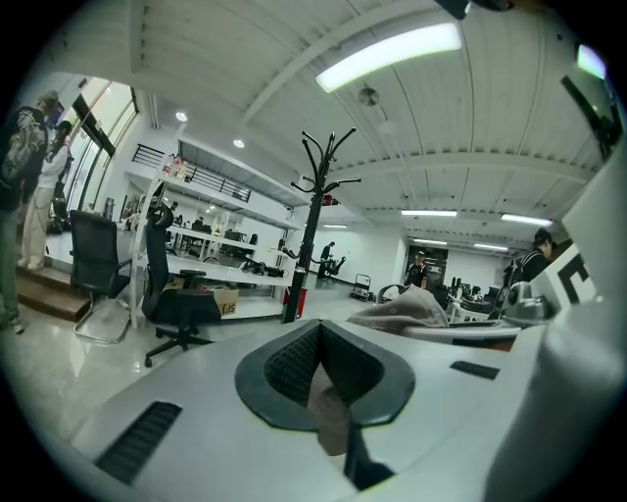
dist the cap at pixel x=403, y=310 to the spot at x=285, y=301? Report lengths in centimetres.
The distance is about 232.2 centimetres.
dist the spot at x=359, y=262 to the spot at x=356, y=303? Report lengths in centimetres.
The distance is about 150.5 centimetres.
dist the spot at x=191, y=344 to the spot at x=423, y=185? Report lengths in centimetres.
The distance is about 403.8 centimetres.
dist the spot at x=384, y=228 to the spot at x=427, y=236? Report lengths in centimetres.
The distance is about 166.5 centimetres.
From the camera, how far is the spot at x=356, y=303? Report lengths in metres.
Depth: 3.797 metres.
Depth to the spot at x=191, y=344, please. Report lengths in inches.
Depth: 36.5 inches.
